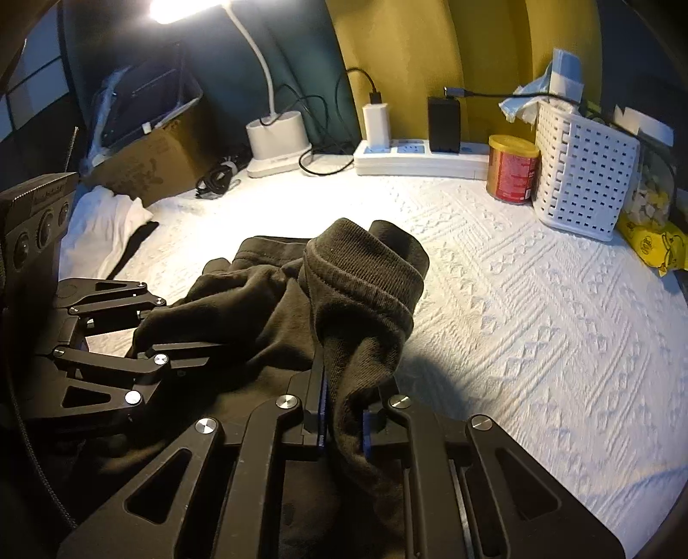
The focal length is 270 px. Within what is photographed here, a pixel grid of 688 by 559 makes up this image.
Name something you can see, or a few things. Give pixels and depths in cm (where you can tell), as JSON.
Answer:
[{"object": "yellow packet", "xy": [649, 240]}, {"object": "red tin", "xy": [511, 175], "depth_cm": 20.9}, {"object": "white power strip", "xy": [421, 158], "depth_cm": 27.5}, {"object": "yellow curtain", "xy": [421, 51]}, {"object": "cardboard box", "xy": [146, 162], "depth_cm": 32.5}, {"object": "white cloth", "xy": [103, 228]}]

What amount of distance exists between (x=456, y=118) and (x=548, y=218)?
0.15 meters

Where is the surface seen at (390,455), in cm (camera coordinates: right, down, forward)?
(1.5, 5.1, 6.5)

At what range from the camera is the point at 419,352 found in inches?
5.74

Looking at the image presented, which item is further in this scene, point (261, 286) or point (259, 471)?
point (261, 286)

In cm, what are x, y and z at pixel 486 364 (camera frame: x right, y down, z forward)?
(8.3, 4.7, 13.0)

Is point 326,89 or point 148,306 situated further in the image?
point 326,89

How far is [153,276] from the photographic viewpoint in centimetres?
24.3

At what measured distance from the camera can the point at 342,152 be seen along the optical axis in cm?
37.3

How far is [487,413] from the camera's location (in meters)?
0.11

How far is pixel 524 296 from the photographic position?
0.15m

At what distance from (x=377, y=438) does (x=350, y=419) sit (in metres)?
0.02

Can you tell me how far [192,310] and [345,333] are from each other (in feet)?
0.28

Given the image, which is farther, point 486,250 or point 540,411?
point 486,250

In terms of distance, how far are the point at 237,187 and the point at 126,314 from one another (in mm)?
279

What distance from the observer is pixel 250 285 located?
14.0 centimetres

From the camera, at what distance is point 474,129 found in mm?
274

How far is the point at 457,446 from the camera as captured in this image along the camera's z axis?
61 millimetres
